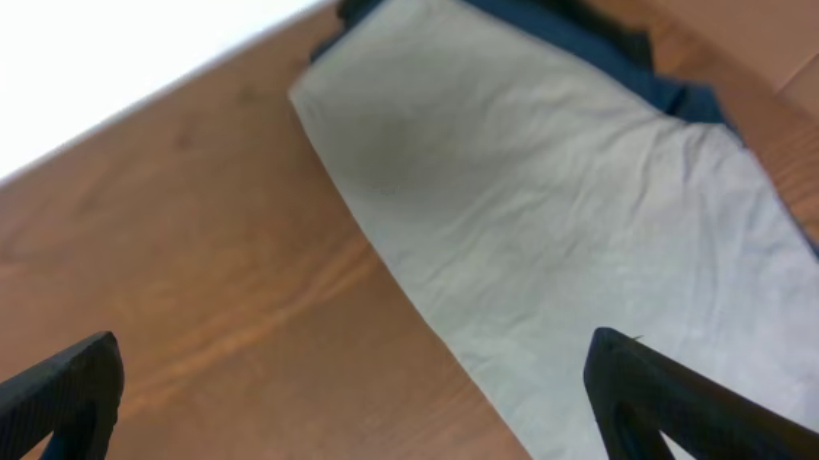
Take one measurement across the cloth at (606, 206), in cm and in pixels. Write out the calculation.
Physical size ≈ 31.5 cm
Edges: (441, 338), (709, 125)
Size in the image = √((709 − 441)² + (338 − 125)²) = 342 px
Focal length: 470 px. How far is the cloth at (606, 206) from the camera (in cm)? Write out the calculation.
Distance from the camera = focal length × physical size ÷ size in the image = 470 × 31.5 ÷ 342 = 43.3 cm
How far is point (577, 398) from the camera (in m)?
0.374
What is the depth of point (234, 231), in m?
0.515
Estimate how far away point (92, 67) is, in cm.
51.3
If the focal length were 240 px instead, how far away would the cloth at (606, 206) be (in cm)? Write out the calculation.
Distance from the camera = focal length × physical size ÷ size in the image = 240 × 31.5 ÷ 342 = 22.1 cm
